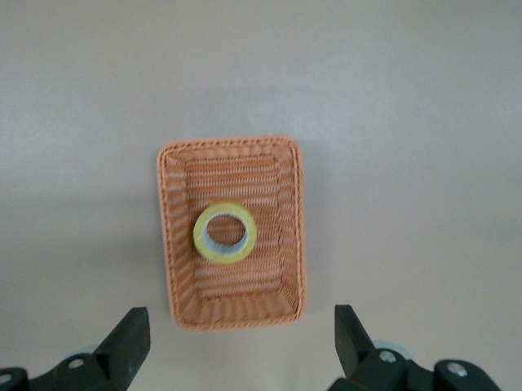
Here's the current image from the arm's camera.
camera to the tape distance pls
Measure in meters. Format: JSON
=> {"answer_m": 0.574}
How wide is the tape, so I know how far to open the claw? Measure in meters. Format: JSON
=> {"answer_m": 0.116}
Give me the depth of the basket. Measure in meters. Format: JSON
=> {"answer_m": 0.589}
